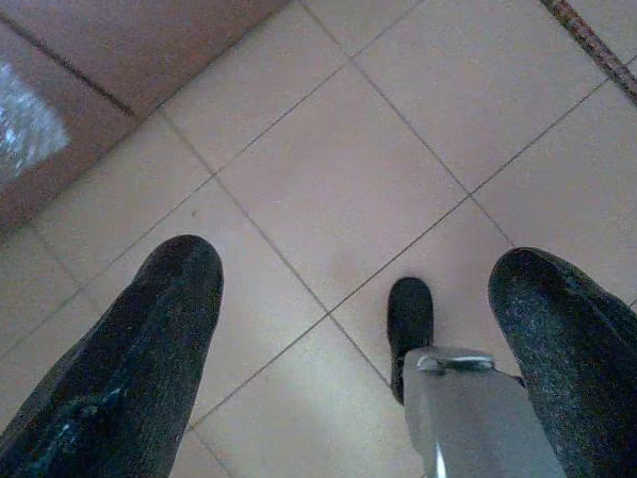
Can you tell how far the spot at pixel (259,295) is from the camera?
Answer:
The depth is 69.5 centimeters.
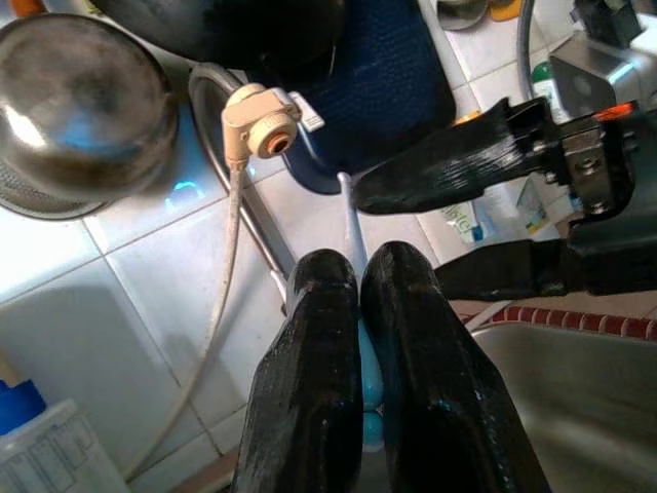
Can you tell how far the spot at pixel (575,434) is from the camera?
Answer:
The depth is 43.6 centimeters.
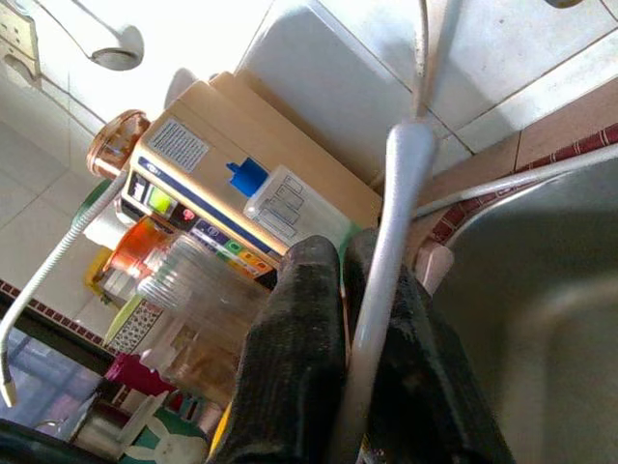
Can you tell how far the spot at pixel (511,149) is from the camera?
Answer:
The depth is 37.9 centimeters.
